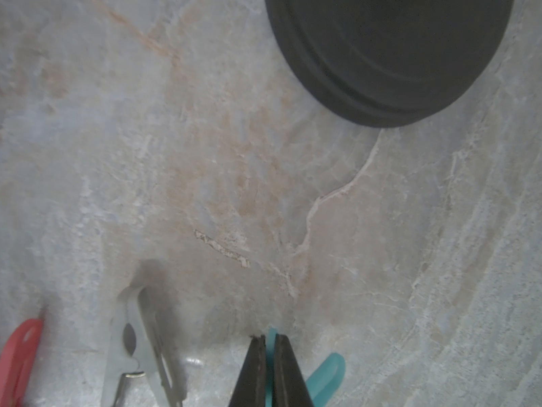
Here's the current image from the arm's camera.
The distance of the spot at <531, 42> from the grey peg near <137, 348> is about 248 millimetres.
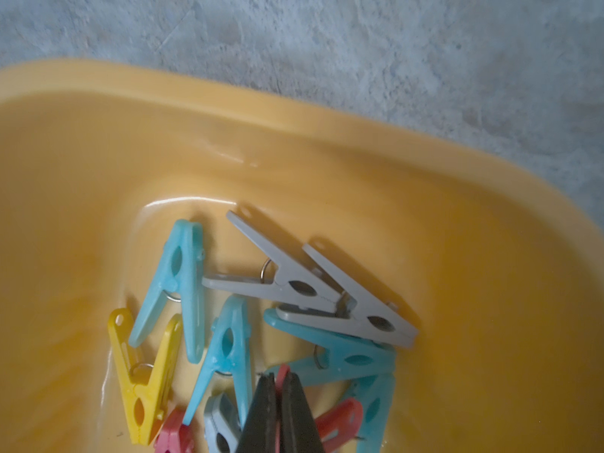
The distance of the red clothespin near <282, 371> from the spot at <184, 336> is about 47 millimetres.
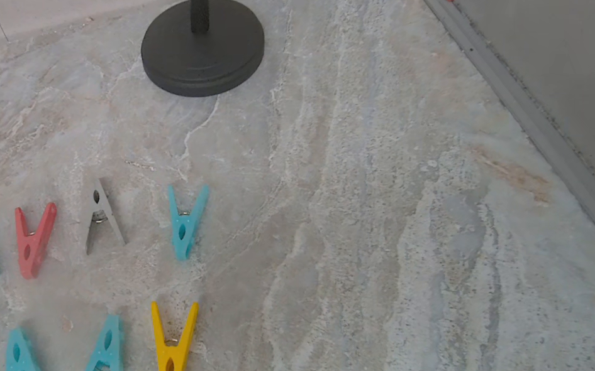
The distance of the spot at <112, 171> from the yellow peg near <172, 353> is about 146 millimetres.
